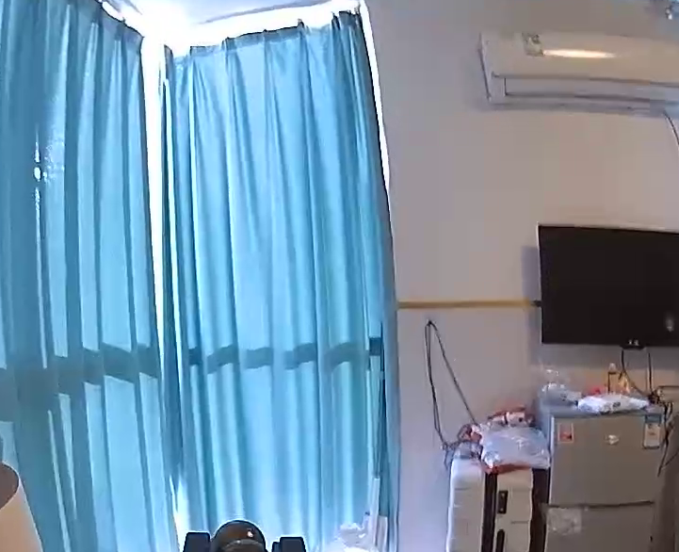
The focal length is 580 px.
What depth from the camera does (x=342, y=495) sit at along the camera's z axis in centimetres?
217.5

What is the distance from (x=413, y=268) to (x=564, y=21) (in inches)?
48.36

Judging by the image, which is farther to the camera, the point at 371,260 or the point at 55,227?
the point at 371,260

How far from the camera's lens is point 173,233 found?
2.315m

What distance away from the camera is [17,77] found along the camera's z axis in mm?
1427

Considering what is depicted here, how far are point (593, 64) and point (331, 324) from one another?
56.96 inches

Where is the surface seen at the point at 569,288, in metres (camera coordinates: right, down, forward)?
(0.812, 0.013, 1.949)

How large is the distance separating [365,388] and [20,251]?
135.0 centimetres

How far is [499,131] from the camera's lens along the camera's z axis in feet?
6.906

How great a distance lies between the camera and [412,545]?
2022mm

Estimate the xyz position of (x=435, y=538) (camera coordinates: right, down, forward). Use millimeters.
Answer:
(388, 959, 2008)

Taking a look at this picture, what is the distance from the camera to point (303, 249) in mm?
2287

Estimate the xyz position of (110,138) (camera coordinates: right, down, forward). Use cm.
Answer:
(-80.7, -53.5, 198.2)

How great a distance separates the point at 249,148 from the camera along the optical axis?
2.358m

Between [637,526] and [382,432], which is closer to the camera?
[637,526]

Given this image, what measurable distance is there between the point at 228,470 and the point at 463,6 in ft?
7.058

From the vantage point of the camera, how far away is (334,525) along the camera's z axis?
214.5cm

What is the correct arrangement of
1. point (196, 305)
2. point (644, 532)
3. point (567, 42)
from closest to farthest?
point (644, 532)
point (567, 42)
point (196, 305)

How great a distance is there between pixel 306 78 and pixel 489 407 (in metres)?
1.476

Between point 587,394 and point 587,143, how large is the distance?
3.018 ft

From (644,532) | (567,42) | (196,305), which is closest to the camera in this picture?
(644,532)

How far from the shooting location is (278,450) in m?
2.231

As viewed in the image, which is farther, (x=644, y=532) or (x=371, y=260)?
(x=371, y=260)
